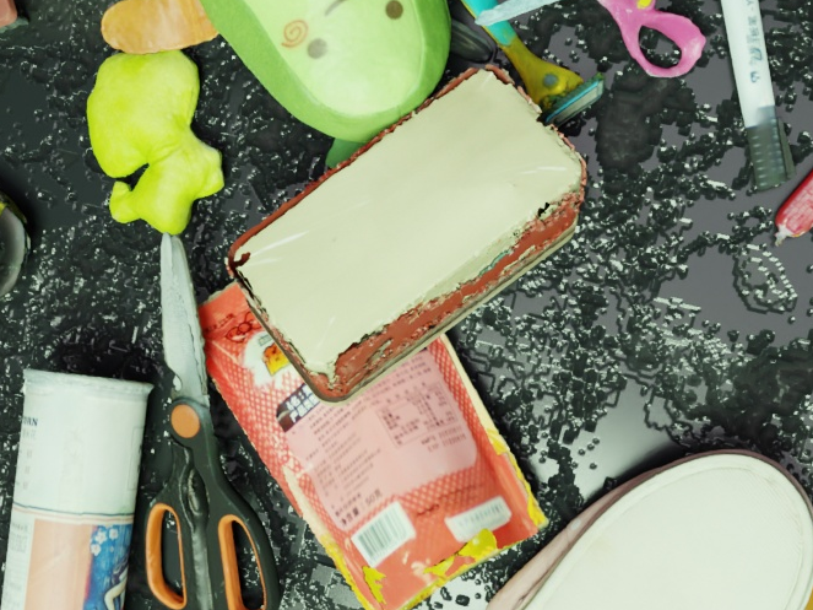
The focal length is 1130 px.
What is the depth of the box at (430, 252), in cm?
55.4
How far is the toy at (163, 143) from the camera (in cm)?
63.2
